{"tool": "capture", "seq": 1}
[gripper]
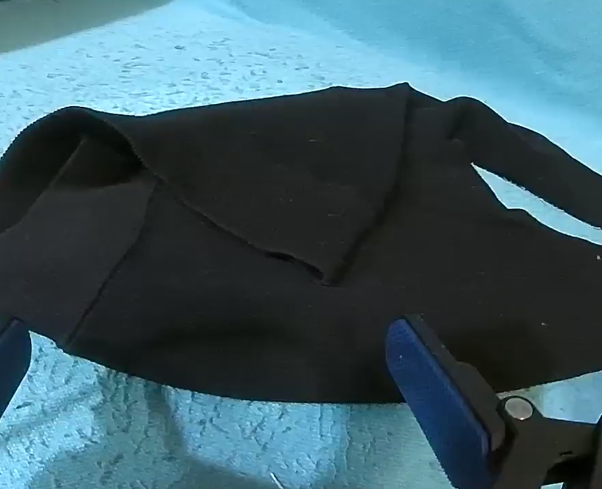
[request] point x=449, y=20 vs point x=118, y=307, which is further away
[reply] Point x=449, y=20.
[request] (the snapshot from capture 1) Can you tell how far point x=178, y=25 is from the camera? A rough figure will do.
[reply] 16 inches.
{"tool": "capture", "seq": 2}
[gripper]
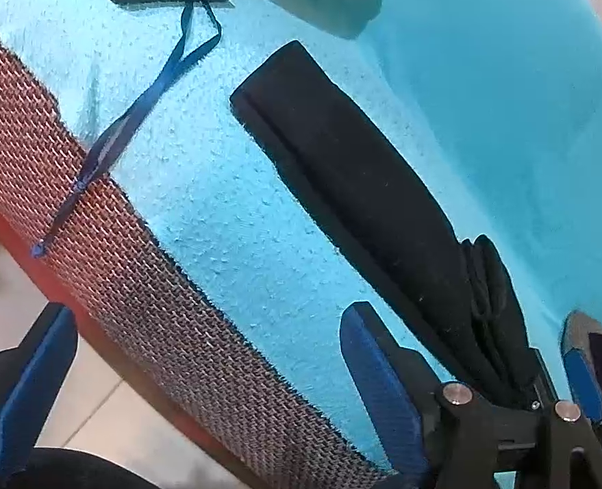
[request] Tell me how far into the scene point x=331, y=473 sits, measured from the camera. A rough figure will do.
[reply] 12 inches.
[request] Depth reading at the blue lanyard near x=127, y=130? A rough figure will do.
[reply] 8 inches.
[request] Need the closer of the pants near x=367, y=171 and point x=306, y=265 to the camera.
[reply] Point x=306, y=265.
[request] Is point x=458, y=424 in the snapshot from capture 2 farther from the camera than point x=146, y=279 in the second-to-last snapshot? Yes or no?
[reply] No.
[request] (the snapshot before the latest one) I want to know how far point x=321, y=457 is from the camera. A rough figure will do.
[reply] 5 inches.
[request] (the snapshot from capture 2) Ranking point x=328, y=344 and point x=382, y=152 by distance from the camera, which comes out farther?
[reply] Point x=382, y=152.
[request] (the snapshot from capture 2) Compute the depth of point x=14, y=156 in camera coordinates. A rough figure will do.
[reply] 9 inches.
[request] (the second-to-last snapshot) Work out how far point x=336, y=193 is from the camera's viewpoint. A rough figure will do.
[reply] 8 inches.
